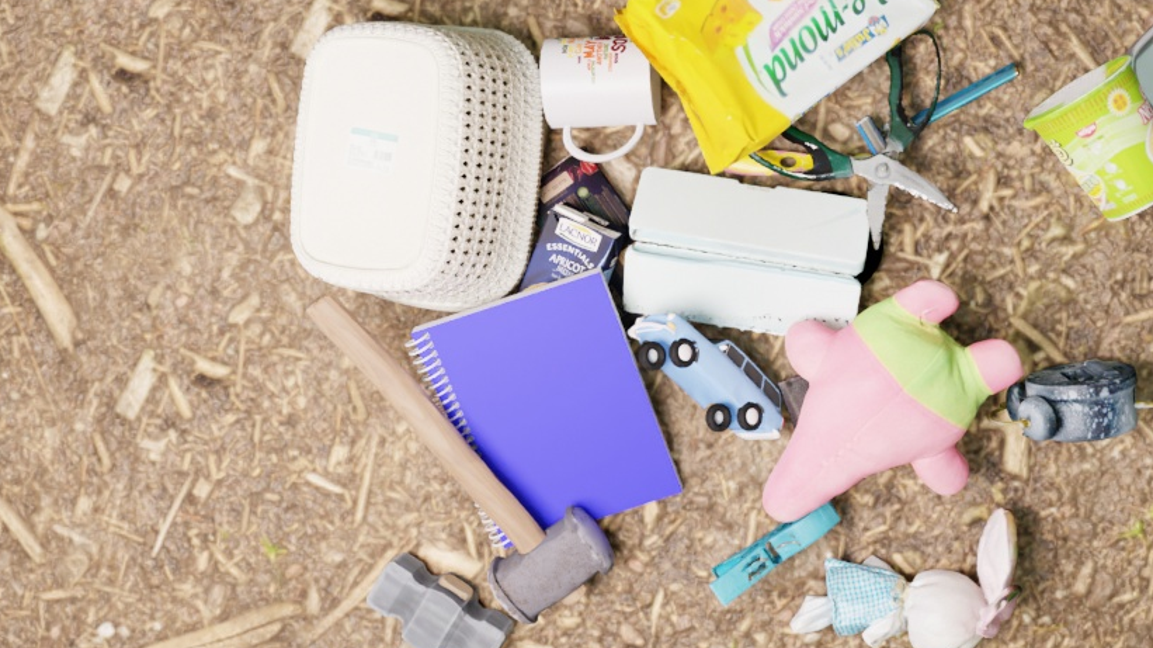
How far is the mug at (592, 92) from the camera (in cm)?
107.7
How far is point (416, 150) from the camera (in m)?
0.982
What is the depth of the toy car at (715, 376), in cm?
106.0
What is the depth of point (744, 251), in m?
1.036
